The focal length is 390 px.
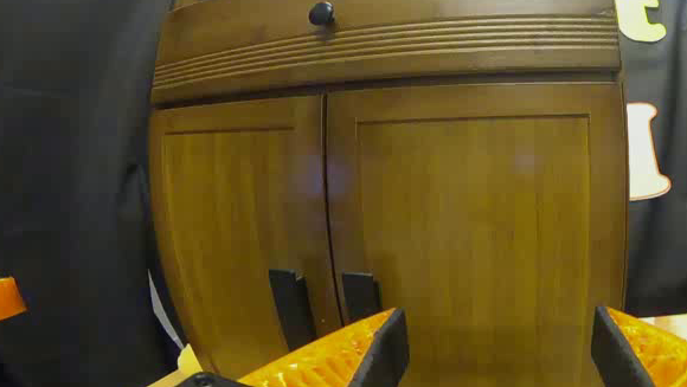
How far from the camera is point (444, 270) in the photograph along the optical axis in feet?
1.123

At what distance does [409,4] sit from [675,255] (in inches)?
45.27

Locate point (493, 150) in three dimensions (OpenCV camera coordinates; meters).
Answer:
(0.129, -0.042, 0.306)

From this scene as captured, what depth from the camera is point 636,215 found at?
899 millimetres

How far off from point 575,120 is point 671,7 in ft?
4.087

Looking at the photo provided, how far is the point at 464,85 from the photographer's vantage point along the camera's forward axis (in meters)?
0.308

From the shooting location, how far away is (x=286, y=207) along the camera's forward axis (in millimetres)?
404

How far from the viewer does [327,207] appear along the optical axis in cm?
38.4

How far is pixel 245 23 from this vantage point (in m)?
0.411

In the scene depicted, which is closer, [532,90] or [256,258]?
[532,90]

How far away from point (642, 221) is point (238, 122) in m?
1.134

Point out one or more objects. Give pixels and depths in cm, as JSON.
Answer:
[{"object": "shoe cabinet", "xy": [390, 39], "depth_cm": 33.5}]

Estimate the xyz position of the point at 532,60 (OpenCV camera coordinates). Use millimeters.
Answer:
(157, -132, 279)

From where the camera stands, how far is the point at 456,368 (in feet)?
1.174

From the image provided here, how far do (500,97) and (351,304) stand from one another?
0.881 ft

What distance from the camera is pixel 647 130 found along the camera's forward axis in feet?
2.907

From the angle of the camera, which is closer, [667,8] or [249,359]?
[249,359]

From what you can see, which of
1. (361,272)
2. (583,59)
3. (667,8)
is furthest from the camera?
(667,8)
